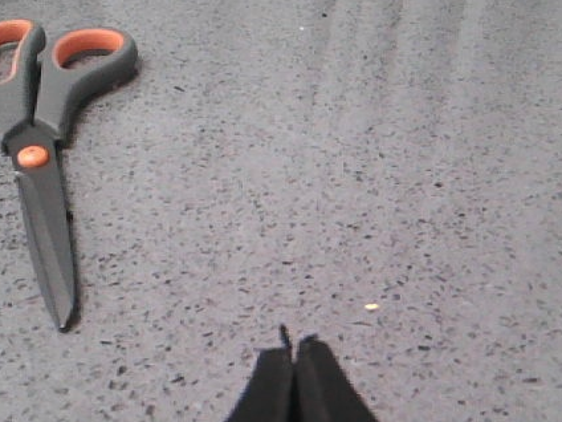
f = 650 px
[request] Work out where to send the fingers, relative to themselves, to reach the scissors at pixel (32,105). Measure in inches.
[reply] 4.1 left, 0.8 up and 6.5 forward
